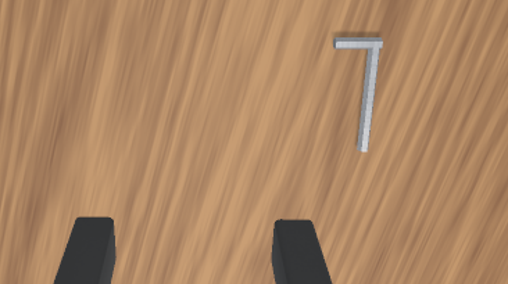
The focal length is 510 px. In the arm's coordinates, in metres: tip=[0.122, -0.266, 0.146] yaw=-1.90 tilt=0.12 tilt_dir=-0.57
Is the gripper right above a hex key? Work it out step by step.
Hex key: at (369, 81)
Spot straight below the gripper: (189, 119)
Offset right in the picture ≈ 0.077 m
Offset up in the picture ≈ 0.019 m
Picture right, in the arm's axes = (cos(yaw), sin(yaw)) = (cos(-1.90), sin(-1.90)) = (-0.323, -0.946)
Picture up, in the arm's axes = (-sin(yaw), cos(yaw)) = (0.946, -0.323)
Move = offset right × picture right + offset up × picture up = 0.077 × (-0.323, -0.946) + 0.019 × (0.946, -0.323) = (-0.007, -0.079) m
Goal = tip + move = (0.122, -0.266) + (-0.007, -0.079) = (0.115, -0.345) m
Distance to move = √((-0.007)² + (-0.079)²) = 0.079 m
Lined up (within 0.02 m)? 0.079 ≥ 0.02, so no
